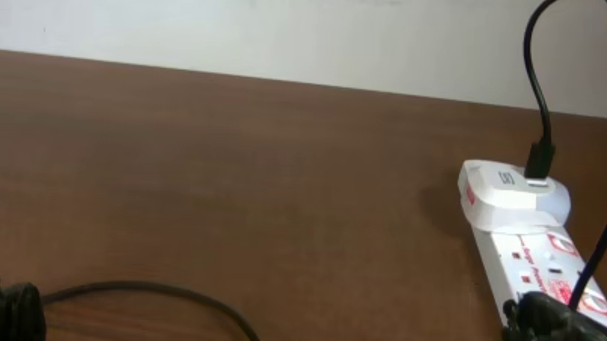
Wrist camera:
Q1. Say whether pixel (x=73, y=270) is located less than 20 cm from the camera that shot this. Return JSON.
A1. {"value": false}

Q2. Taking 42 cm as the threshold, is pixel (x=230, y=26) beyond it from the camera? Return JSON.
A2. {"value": true}

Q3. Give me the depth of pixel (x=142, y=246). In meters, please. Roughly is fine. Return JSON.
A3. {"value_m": 0.35}

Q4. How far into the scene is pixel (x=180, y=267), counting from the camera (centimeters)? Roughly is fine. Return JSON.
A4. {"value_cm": 34}

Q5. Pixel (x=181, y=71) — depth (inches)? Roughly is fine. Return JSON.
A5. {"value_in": 24}

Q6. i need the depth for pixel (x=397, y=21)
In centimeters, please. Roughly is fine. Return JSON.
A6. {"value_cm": 57}

